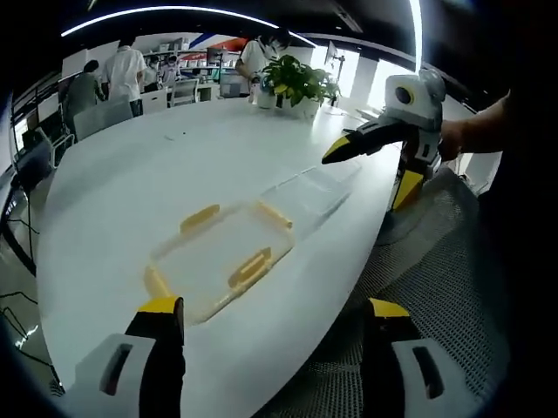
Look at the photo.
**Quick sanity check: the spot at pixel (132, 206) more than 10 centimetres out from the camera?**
yes

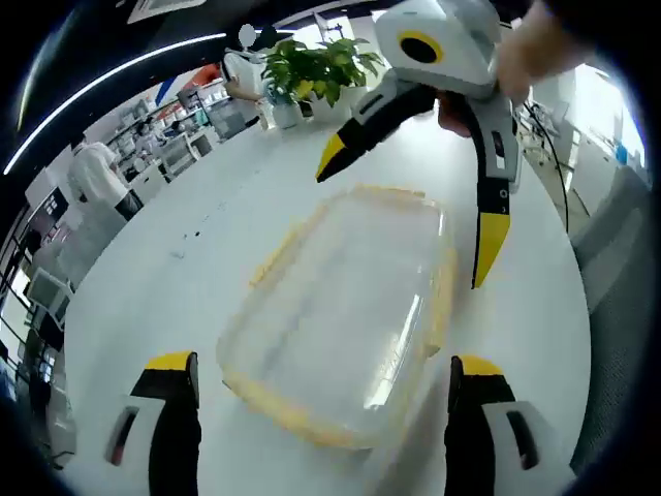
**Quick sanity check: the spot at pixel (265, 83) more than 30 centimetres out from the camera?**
yes

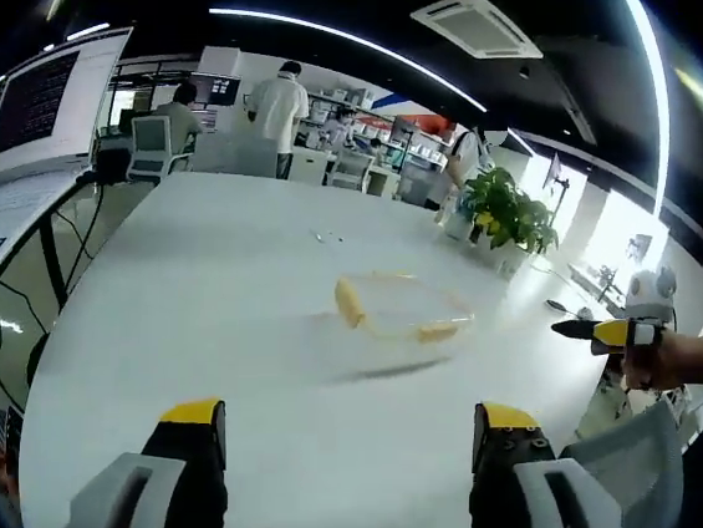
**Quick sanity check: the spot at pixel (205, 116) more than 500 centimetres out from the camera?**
no

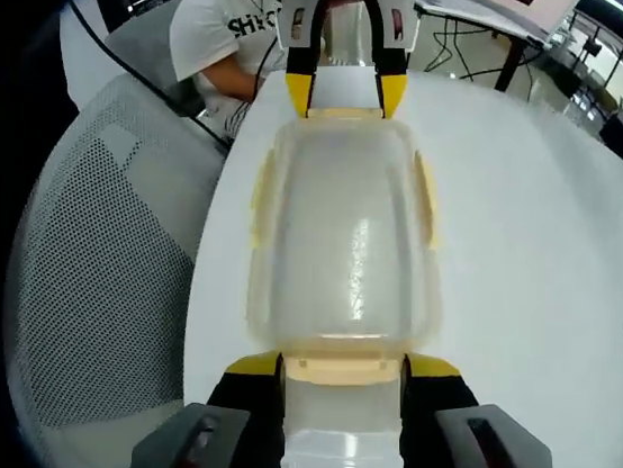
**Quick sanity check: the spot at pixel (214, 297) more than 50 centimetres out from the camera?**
no

